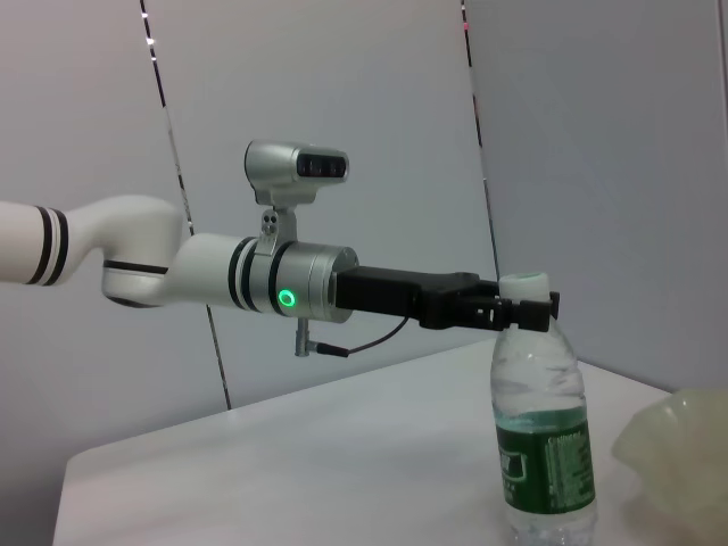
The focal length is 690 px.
Estimate the depth separation of the surface at column 233, row 131 relative to the surface at column 691, row 526.
(A) 9.9 centimetres
(B) 4.9 centimetres
(C) 40.4 centimetres
(D) 20.0 centimetres
(C) 40.4 centimetres
How far is the surface at column 681, row 369 from where the picture was taken?
(A) 15.1 centimetres
(B) 32.4 centimetres
(C) 69.3 centimetres
(C) 69.3 centimetres
what's the real distance the surface at column 142, row 63 to the surface at column 233, row 131
(A) 12.5 centimetres
(B) 6.6 centimetres
(C) 3.5 centimetres
(D) 1.8 centimetres
(A) 12.5 centimetres
Range to the surface at column 473, row 383?
(A) 82.9 centimetres
(B) 14.6 centimetres
(C) 46.5 centimetres
(D) 26.0 centimetres
(A) 82.9 centimetres
So how far is the surface at column 597, row 379 from the surface at column 473, row 383?
(A) 14.1 centimetres
(B) 22.5 centimetres
(A) 14.1 centimetres
Tell me: the surface at column 288, row 365 or the surface at column 597, row 379, which is nearer the camera?
(A) the surface at column 288, row 365
(B) the surface at column 597, row 379
(B) the surface at column 597, row 379
